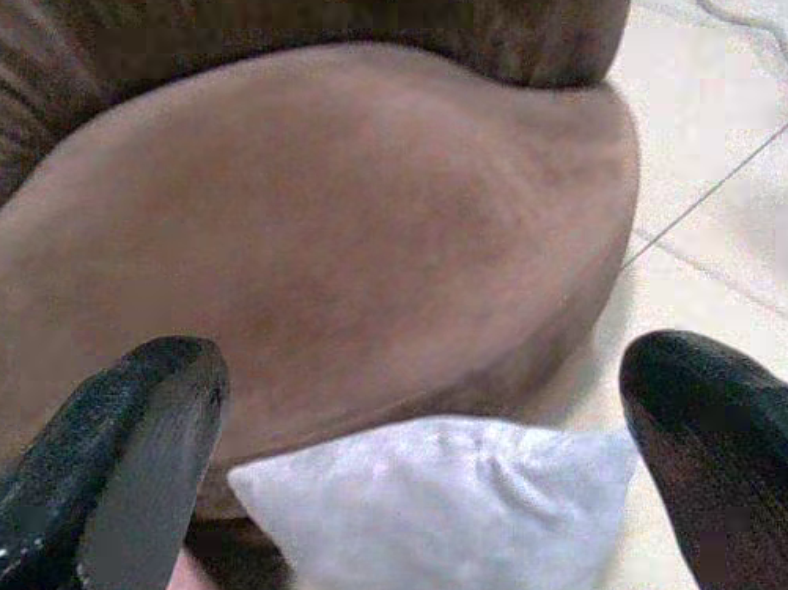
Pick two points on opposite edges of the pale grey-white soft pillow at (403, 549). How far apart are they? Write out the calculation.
Physical span ≈ 23.5 cm
Edges: (282, 549), (611, 549)
Apparent span = 611 - 282 = 329 px
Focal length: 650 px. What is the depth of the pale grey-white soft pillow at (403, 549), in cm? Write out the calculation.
Distance from the camera = focal length · physical span / apparent span = 650 · 23.5 / 329 = 46.4 cm
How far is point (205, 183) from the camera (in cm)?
62.6
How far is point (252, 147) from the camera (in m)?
0.65
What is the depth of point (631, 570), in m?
0.74
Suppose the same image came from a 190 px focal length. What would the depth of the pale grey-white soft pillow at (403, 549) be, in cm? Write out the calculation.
Distance from the camera = focal length · physical span / apparent span = 190 · 23.5 / 329 = 13.6 cm
